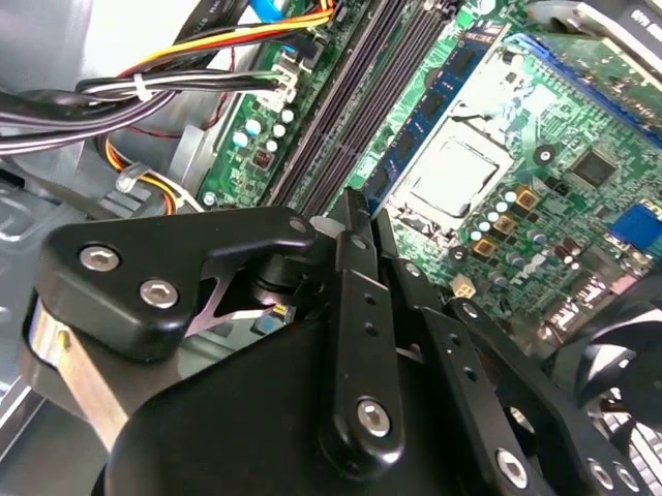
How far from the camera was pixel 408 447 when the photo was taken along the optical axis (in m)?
0.071

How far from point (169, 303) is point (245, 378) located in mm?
19

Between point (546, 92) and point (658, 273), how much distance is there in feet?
0.342

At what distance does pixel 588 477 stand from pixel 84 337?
3.79 inches

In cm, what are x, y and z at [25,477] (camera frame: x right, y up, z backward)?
(-13.0, -10.0, -17.4)

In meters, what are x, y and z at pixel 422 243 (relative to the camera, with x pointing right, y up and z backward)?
(0.057, 0.001, -0.251)

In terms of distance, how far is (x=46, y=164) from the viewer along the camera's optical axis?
0.170m

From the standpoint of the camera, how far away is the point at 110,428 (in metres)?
0.066

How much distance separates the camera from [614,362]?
203 mm

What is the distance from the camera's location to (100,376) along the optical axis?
6.6 cm

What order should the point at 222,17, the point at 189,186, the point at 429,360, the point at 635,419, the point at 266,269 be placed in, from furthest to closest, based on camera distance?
the point at 189,186 > the point at 635,419 > the point at 222,17 > the point at 266,269 > the point at 429,360

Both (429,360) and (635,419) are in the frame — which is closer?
(429,360)

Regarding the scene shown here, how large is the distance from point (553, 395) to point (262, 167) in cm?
17.1

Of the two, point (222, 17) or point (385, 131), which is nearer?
point (222, 17)

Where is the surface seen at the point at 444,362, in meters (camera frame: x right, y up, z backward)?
(0.024, -0.025, -0.087)

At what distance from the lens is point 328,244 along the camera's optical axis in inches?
4.99

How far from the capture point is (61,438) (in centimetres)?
19.3

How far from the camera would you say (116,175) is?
0.694 ft

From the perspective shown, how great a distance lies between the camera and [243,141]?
212 millimetres

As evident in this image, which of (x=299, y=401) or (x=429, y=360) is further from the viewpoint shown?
(x=429, y=360)

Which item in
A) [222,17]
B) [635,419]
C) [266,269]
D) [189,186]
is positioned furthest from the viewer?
[189,186]

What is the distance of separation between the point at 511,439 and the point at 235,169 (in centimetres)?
19.3

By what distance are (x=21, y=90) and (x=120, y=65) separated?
0.060 meters
